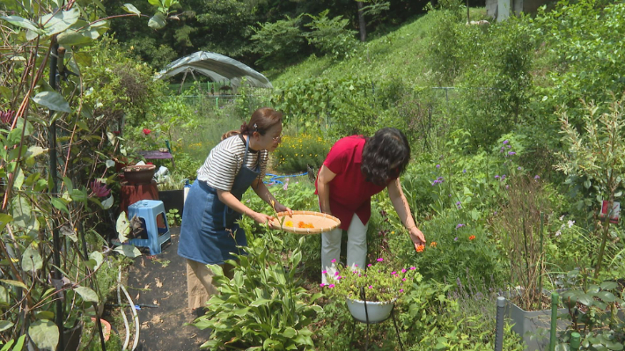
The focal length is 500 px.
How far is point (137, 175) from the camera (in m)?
5.137
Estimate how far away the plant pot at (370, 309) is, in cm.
269.3
